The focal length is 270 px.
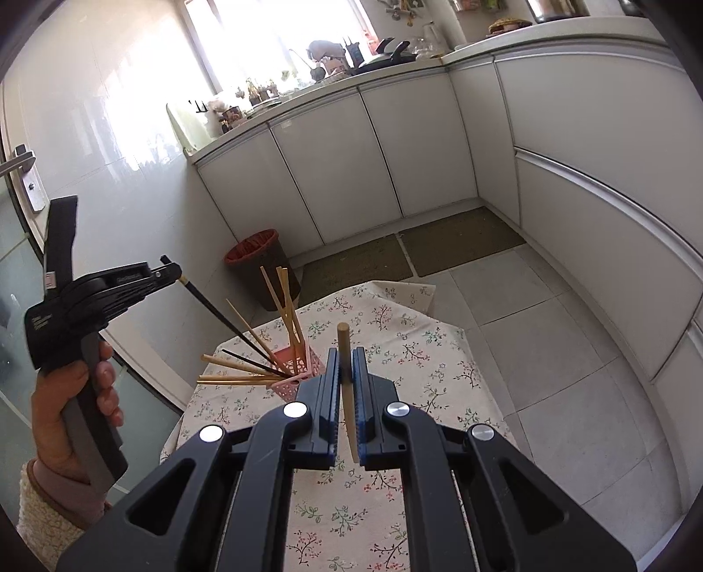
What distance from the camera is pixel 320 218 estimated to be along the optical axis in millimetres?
1245

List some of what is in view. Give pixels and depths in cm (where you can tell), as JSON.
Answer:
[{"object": "pink holder", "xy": [291, 368]}, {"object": "tan wooden chopstick", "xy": [344, 352]}, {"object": "cream floral tablecloth", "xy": [417, 352], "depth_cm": 45.2}]

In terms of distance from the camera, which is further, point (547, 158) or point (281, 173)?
point (281, 173)

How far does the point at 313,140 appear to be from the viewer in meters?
1.014

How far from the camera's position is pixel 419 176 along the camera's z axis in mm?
1129

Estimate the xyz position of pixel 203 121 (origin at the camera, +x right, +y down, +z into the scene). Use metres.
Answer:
(-0.808, -0.951, 1.145)

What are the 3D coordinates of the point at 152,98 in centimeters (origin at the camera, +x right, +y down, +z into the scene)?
(-86.7, -85.7, 72.9)

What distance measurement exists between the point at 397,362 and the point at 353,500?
24.4 centimetres

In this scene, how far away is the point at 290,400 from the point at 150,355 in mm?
385

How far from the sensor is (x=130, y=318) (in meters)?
0.569

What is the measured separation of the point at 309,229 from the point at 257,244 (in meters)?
0.259

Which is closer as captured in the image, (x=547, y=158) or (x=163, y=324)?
(x=547, y=158)

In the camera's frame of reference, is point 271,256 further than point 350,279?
No

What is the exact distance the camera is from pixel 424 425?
0.071 metres

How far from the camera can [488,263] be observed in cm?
93.2

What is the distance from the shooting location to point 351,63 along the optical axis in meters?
1.162

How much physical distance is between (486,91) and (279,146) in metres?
0.857

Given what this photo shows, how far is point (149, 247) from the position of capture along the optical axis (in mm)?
706
